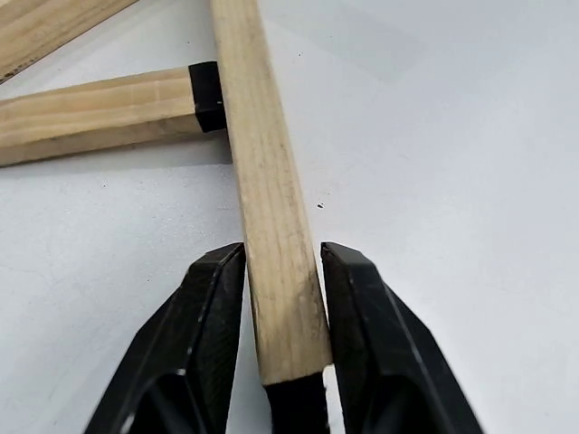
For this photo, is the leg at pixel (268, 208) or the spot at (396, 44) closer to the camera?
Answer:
The leg at pixel (268, 208).
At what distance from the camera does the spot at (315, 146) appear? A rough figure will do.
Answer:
About 129 mm.
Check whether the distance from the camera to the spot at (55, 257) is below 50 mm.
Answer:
No.
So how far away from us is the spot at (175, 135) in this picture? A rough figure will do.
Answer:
About 119 mm.
